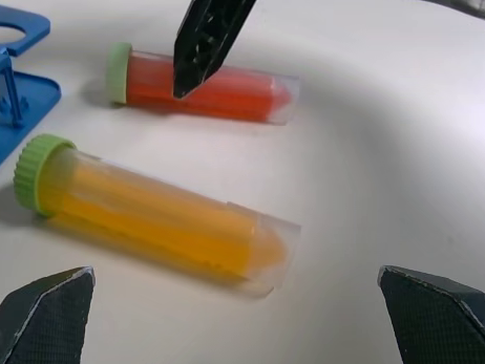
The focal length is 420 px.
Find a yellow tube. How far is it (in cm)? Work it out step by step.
Location: (230, 242)
Edges: (17, 166), (287, 265)
Size in the image = sqrt((287 - 17)^2 + (265 - 166)^2) = 288 px
Physical size: about 12.1 cm
Distance = focal length * physical size / size in the image = 420 * 12.1 / 288 = 17.6 cm
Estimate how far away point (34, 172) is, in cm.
17.0
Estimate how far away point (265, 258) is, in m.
0.166
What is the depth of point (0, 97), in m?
0.214
